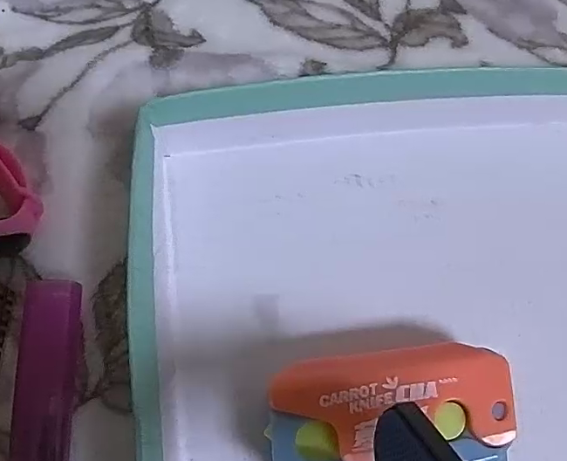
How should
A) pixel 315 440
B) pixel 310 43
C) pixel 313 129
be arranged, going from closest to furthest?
pixel 315 440 < pixel 313 129 < pixel 310 43

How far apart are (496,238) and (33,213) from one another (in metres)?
0.161

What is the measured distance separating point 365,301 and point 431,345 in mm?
29

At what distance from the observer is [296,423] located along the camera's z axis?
13.5 cm

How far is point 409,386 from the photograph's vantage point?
138mm

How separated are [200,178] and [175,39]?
0.230 ft

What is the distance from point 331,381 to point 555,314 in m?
0.091

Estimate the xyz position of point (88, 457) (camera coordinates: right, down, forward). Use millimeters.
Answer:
(-58, 71, 148)

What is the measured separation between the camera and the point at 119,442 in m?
0.151

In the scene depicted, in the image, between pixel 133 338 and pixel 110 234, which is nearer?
pixel 133 338

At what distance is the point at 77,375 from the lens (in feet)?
0.519

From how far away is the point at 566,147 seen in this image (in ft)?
0.651

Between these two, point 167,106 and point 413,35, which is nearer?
point 167,106

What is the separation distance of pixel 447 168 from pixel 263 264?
7.7cm

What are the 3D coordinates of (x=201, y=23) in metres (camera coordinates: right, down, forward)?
(-0.032, -0.089, 0.216)

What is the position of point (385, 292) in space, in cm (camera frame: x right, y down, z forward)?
(3.3, 1.9, 17.2)

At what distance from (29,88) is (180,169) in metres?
0.077

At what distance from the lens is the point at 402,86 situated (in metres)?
0.176

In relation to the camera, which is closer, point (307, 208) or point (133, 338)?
point (133, 338)

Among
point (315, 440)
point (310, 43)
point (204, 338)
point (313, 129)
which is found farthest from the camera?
point (310, 43)

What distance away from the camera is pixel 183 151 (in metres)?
0.185

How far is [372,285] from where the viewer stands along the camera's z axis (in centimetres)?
17.2

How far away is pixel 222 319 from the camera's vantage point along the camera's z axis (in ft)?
0.544
